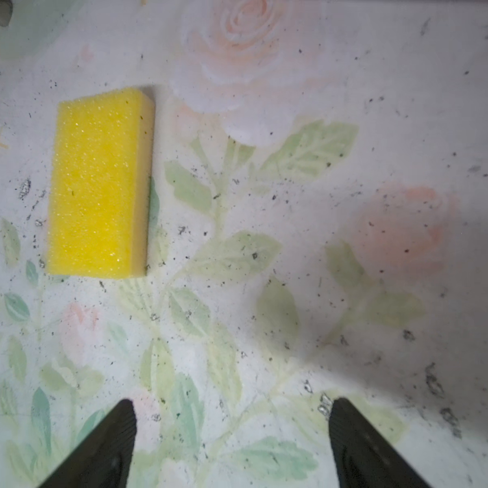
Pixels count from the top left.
- the yellow sponge at 98,212 horizontal offset from tool tip: left: 9 cm
- EE-frame vertical error the yellow sponge at 98,212: up: 3 cm
- camera depth of the yellow sponge at 98,212: 18 cm
